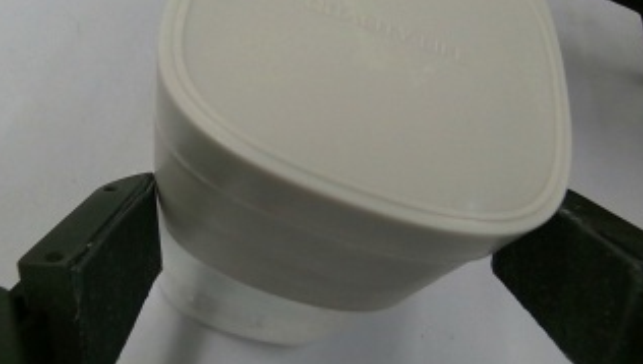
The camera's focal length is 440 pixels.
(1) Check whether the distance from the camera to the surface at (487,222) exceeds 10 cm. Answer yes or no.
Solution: no
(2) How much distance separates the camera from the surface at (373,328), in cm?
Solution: 17.3
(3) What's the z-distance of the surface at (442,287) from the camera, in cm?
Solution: 19.2
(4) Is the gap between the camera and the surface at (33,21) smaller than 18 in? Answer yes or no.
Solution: yes
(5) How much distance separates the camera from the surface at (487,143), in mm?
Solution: 78
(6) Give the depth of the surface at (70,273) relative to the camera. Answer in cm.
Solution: 6.1
